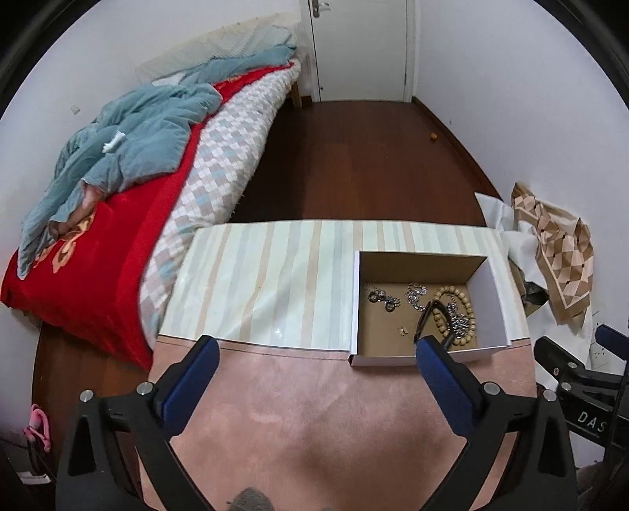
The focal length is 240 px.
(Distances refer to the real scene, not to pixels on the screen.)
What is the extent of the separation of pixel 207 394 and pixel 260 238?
10.01 inches

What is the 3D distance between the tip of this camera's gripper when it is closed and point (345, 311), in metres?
0.184

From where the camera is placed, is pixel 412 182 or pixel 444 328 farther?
pixel 412 182

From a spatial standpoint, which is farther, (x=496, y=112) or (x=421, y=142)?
(x=421, y=142)

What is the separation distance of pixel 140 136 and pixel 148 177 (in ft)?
0.547

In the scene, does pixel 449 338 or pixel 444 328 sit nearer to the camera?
pixel 449 338

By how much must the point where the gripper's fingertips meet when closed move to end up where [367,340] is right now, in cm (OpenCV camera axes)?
(6.4, 5.7, 15.4)

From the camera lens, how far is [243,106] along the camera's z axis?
0.714m

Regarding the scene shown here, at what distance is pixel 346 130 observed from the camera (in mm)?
1457

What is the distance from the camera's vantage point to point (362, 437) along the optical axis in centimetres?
22.1

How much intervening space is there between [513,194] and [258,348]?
1076 millimetres

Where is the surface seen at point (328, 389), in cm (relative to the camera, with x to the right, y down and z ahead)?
(1.4, 14.4, 25.6)

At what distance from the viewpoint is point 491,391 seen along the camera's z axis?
0.202ft

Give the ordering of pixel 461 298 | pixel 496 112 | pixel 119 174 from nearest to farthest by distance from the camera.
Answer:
pixel 461 298 < pixel 119 174 < pixel 496 112

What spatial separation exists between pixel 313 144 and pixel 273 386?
1429mm

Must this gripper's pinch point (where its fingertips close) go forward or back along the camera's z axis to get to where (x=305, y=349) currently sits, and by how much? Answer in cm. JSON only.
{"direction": "forward", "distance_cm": 15.6}

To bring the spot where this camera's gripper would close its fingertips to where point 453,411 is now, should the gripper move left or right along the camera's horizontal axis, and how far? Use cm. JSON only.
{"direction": "right", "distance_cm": 5.3}

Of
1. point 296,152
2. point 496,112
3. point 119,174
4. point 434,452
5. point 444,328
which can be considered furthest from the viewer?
point 296,152

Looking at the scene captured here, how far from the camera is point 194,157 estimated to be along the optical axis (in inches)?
20.34

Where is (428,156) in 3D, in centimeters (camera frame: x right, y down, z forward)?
(67.8, -66.9, 124.0)

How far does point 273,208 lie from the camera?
3.515 feet

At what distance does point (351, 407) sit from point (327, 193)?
99.5 centimetres

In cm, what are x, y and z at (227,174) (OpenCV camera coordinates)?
(-20.7, -21.4, 50.5)

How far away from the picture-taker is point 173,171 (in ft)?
1.526

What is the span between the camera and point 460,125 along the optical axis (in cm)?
114.8

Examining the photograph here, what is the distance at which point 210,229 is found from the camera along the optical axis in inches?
16.37

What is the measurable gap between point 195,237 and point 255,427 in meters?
0.336
